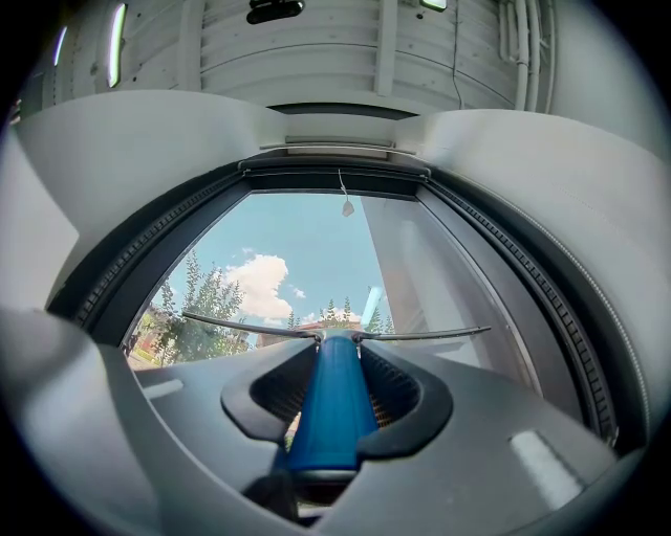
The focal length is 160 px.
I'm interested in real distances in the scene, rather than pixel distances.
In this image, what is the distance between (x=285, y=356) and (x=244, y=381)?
26 mm

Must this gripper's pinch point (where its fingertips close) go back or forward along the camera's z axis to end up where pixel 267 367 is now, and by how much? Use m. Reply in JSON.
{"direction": "back", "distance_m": 0.048}

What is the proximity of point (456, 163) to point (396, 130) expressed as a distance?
2.445ft

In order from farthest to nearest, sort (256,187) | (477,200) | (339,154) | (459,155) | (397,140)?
(339,154) > (397,140) > (256,187) > (459,155) > (477,200)

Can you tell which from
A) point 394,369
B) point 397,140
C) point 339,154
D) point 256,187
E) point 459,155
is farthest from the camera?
point 339,154

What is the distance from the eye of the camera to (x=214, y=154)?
1.165 feet

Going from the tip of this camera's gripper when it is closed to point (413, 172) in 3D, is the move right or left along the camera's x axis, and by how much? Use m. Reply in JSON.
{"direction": "right", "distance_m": 0.271}

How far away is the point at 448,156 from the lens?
43.4cm

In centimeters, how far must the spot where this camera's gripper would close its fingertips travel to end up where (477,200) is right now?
45.8

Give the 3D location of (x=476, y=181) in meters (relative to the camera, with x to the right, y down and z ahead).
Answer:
(0.385, -0.228, 0.331)

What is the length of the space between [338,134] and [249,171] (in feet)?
2.651

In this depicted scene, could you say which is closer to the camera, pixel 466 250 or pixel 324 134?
pixel 466 250

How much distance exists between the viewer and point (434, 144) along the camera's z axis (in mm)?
501

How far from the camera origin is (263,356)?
0.067m

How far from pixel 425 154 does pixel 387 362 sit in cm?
82.9

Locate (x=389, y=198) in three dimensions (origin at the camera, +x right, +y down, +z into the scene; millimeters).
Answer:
(193, -248, 566)

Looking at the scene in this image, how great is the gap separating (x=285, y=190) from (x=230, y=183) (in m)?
0.201

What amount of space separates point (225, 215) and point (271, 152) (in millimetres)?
568

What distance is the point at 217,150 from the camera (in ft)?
1.190

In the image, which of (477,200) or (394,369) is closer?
(394,369)

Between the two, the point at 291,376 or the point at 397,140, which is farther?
the point at 397,140

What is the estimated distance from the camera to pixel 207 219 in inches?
13.17

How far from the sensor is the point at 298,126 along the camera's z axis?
2.922 ft

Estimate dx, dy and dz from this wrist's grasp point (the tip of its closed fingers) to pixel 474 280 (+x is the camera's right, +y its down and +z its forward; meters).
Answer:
(0.308, -0.015, 0.182)

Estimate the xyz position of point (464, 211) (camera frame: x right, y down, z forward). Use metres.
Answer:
(0.304, -0.123, 0.313)

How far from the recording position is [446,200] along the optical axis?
38.1cm

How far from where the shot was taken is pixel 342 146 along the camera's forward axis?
0.623 metres
